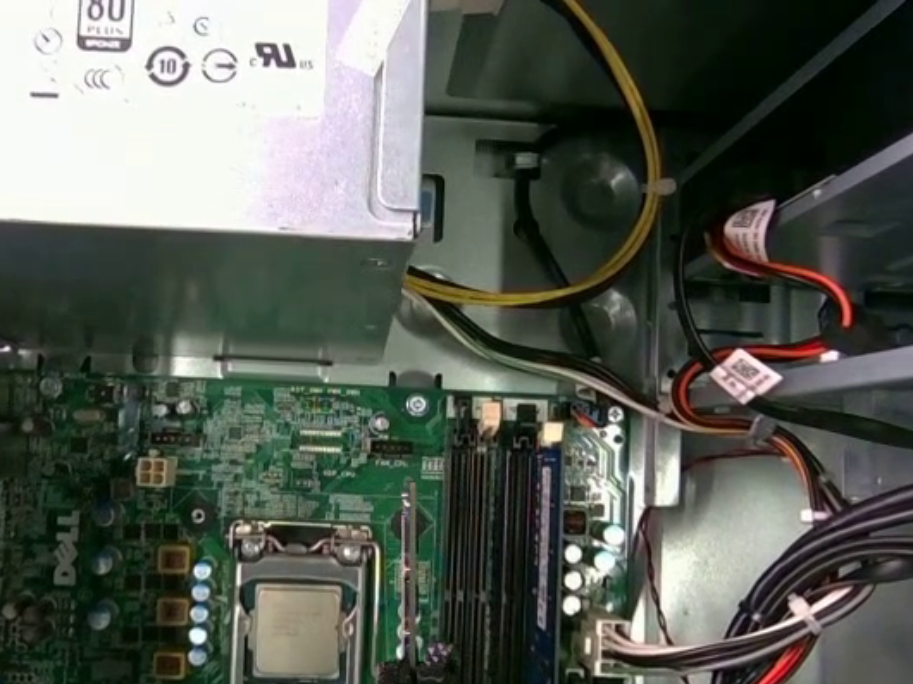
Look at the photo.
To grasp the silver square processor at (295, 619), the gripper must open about 3.0cm.
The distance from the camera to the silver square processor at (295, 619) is 23.7cm.
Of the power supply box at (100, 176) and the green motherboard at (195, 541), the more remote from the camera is the green motherboard.
